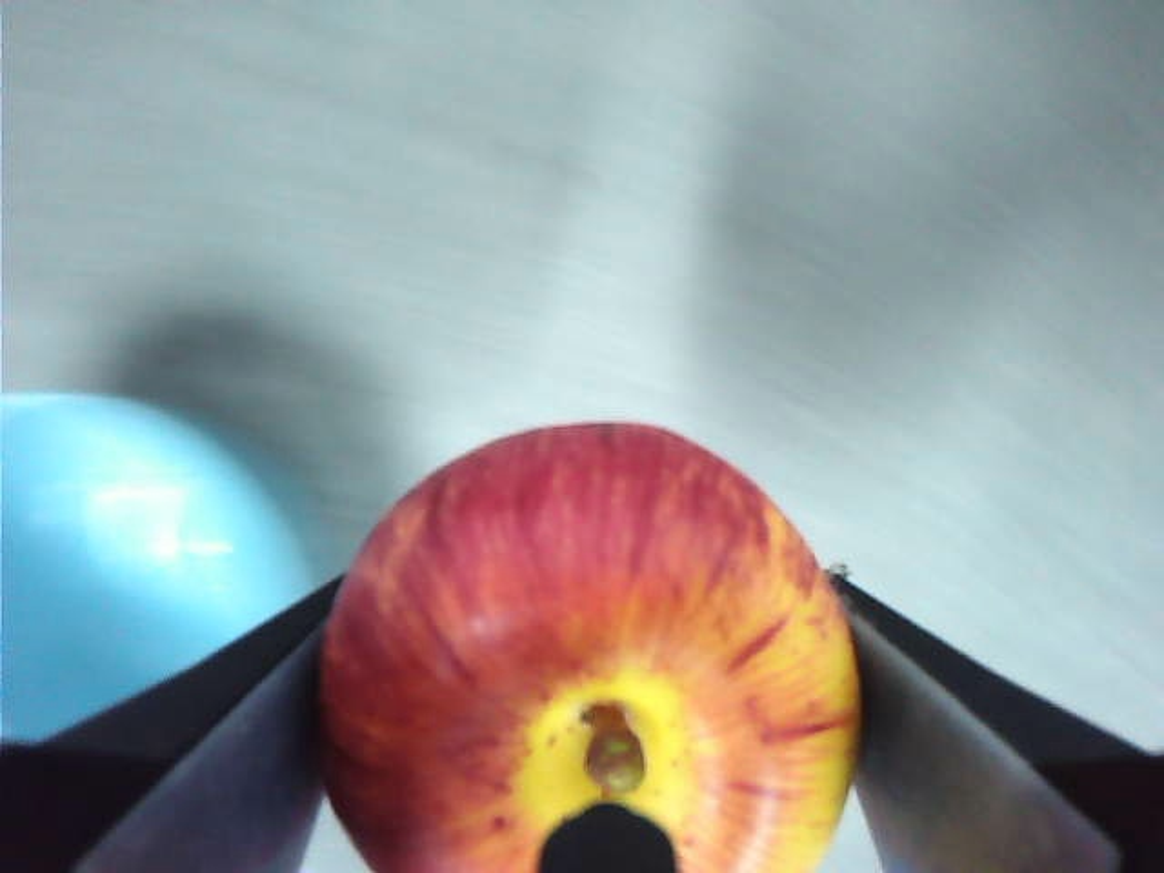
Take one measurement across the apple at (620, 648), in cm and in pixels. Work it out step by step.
Physical size ≈ 6.4 cm
Endpoints: (322, 648), (852, 648)
Apparent size = 852 − 322 = 530 px
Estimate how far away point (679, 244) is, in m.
0.234
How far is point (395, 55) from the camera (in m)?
0.236
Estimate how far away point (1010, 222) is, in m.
0.219
